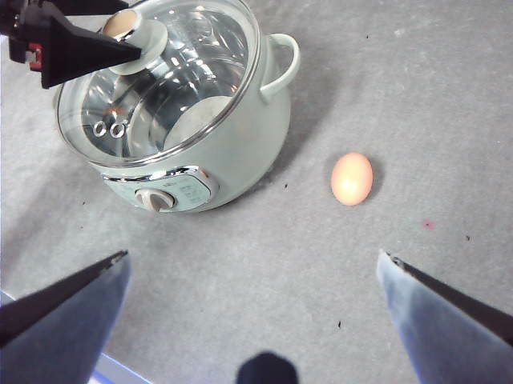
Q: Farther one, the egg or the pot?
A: The pot.
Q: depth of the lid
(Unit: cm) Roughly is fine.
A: Approx. 46 cm.
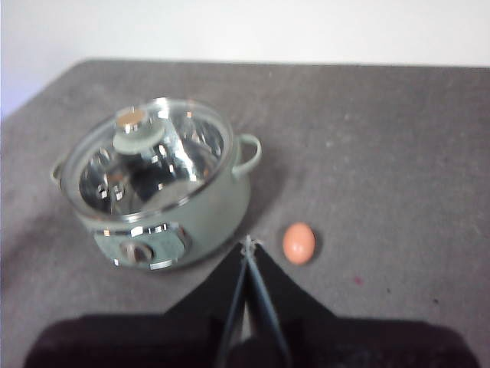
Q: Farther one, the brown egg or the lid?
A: The lid.
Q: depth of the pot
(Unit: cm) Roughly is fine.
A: Approx. 57 cm.
